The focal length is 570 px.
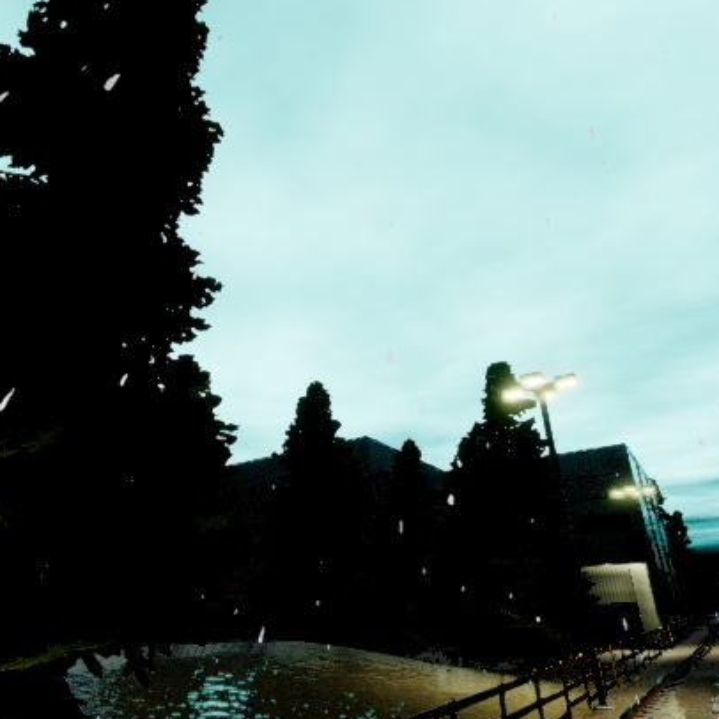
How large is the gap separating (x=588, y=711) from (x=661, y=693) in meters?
3.46

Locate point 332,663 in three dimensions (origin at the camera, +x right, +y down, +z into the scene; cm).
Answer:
(-105, 1061, 1941)

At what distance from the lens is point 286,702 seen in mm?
12703

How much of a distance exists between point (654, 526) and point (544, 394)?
137 feet

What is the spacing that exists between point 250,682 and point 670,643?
1272 inches

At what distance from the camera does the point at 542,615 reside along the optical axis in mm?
25107

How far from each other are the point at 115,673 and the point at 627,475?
45.6 m

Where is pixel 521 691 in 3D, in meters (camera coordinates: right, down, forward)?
(4.92, 10.37, 17.92)

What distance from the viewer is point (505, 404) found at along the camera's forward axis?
1177 inches

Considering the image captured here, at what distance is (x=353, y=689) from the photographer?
1503 centimetres

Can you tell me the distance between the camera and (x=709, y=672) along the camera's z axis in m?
24.8

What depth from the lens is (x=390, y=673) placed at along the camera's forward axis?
18689mm

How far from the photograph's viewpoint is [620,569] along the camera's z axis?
40.5 metres

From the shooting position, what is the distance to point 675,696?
18.4 meters

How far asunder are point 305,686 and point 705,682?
1570cm

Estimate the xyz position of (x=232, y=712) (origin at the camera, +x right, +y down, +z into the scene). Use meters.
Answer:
(-2.65, 7.31, 11.26)

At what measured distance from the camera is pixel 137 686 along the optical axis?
12.7 meters
